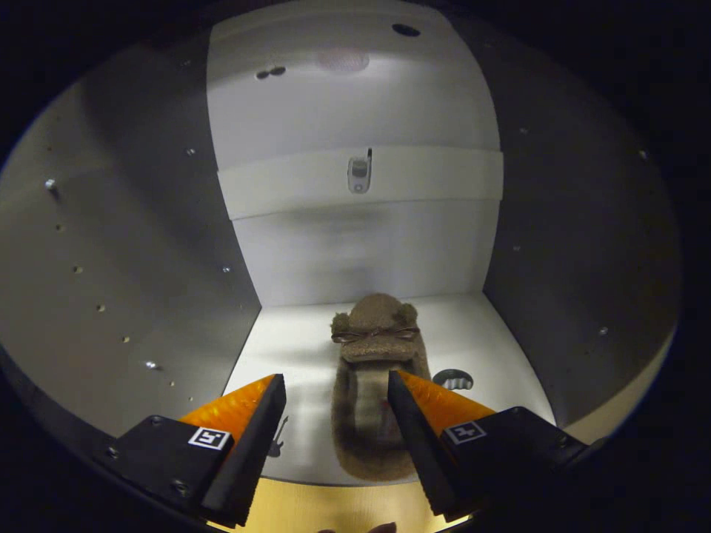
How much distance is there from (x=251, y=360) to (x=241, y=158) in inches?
11.05

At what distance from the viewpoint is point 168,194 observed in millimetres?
161

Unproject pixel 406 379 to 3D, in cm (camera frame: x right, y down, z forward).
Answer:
(3.1, 7.3, 12.3)

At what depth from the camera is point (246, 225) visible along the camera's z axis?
28.5 centimetres

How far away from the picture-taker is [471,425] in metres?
0.061

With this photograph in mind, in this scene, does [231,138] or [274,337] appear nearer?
[231,138]

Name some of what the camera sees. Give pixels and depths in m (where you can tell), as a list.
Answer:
- slipper (378, 385)
- cabinet floor (292, 348): 0.276 m
- back wall (359, 252): 0.311 m

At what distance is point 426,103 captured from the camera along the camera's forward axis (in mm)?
204

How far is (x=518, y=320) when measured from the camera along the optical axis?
0.800 feet

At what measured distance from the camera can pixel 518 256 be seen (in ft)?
0.783

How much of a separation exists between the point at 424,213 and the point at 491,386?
0.239 m

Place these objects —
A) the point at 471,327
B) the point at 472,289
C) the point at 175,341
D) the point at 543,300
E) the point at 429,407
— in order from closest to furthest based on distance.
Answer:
1. the point at 429,407
2. the point at 175,341
3. the point at 543,300
4. the point at 471,327
5. the point at 472,289

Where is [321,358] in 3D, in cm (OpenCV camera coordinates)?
(-3.8, 12.1, 25.8)

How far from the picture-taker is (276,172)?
24.9cm

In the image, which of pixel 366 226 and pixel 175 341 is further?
pixel 366 226

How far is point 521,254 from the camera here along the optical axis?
0.760 ft

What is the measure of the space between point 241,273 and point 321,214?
142 millimetres

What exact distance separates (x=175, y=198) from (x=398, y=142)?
0.782 ft
